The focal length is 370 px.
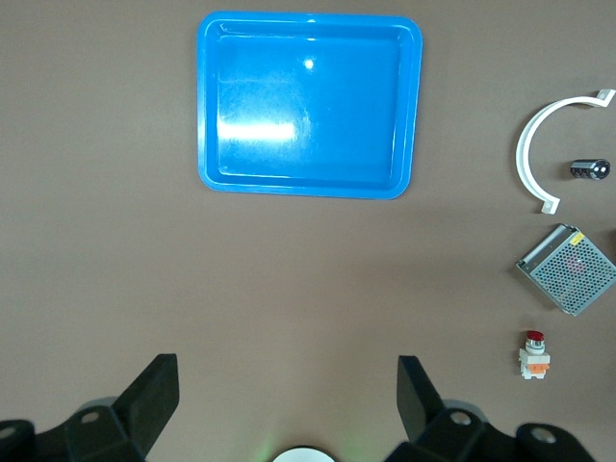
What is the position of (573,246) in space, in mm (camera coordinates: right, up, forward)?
(413, -18, 582)

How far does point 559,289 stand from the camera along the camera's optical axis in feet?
1.970

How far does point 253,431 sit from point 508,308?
52.3 centimetres

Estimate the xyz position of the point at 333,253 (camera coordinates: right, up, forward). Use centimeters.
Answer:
(3.8, -3.1, 63.8)

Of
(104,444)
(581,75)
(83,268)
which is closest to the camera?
(104,444)

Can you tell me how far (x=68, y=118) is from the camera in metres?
0.611

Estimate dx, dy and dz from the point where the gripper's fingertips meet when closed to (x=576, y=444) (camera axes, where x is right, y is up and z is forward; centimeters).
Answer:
(7.7, 0.9, -7.0)

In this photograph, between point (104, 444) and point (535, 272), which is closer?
point (104, 444)

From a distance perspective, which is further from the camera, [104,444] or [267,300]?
[267,300]

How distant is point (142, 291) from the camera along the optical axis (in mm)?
666

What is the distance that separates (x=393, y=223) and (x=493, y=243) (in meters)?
0.172

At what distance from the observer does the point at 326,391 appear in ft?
2.263

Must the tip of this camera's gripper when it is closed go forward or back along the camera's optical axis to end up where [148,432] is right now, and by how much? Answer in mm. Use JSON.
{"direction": "back", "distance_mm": 39}

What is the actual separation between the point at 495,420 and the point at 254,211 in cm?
58.6

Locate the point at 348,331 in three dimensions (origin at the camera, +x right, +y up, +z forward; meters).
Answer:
(0.067, -0.172, 0.665)

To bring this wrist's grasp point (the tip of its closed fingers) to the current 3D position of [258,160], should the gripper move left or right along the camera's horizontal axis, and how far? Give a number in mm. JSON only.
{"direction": "left", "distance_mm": 76}

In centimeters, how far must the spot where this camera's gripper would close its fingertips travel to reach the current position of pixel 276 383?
57.1

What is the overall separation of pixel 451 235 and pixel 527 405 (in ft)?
1.173

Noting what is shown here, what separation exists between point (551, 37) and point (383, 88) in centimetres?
26.0

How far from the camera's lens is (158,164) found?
2.035 ft

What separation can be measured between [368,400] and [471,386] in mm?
190

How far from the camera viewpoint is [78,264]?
661 millimetres

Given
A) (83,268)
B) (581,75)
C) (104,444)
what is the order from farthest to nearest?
(83,268), (581,75), (104,444)

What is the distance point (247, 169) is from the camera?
0.615m

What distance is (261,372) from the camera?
2.258 feet

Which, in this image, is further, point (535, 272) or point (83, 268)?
point (83, 268)

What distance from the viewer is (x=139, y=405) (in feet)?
0.383
